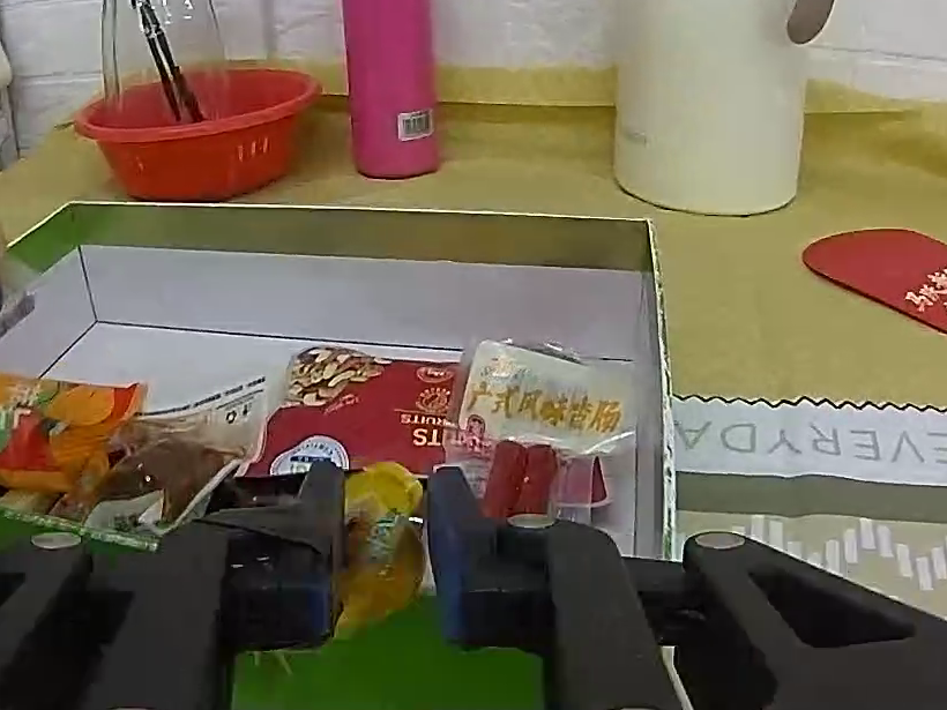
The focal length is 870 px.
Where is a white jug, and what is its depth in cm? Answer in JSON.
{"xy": [716, 17], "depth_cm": 48.7}
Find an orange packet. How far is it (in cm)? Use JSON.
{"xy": [6, 427], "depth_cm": 29.1}
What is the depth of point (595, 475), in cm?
27.7
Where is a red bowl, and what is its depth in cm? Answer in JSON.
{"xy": [202, 144], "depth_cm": 56.7}
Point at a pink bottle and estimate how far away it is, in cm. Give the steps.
Position in the image: (387, 40)
Edge pixels: (344, 38), (434, 37)
Apparent span = √((434 − 344)² + (38 − 37)²) = 90 px
True span ≈ 6.4 cm
Depth = focal length × true span ÷ apparent span = 870 × 6.4 ÷ 90 = 61.9 cm
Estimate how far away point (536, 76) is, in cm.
65.0
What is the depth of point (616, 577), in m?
0.081
